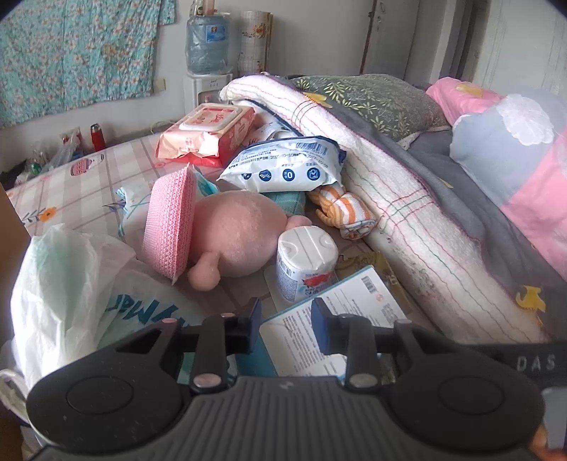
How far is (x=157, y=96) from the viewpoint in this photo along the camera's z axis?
4.676 feet

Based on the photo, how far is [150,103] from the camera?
1432 mm

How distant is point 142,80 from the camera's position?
128.0cm

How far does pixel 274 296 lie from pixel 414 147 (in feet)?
1.308

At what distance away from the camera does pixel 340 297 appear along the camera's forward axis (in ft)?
0.669

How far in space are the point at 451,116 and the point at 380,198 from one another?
1.724 feet

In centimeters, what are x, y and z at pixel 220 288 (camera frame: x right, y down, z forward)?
(-6.3, 4.2, 24.5)

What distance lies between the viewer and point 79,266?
0.137 m

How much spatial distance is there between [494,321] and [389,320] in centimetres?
13.0

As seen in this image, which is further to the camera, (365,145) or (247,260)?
(365,145)

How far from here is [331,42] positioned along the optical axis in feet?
5.515

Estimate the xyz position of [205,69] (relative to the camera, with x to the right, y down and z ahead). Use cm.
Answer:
(-49.0, -104.9, 129.9)

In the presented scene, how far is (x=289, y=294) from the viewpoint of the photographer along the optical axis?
224 millimetres

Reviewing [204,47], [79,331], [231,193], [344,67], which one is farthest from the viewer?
[344,67]

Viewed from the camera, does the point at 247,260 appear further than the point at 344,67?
No

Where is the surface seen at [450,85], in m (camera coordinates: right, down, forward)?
(0.459, -0.444, 0.543)

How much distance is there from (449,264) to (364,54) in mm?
2414

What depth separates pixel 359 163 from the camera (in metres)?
0.327

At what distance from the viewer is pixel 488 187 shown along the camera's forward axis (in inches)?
14.05

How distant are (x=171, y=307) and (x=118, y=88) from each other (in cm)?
177.3

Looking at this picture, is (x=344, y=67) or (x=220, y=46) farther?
(x=344, y=67)

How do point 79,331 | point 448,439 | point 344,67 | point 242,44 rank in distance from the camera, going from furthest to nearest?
point 344,67
point 242,44
point 79,331
point 448,439

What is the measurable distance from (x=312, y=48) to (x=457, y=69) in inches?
103.31
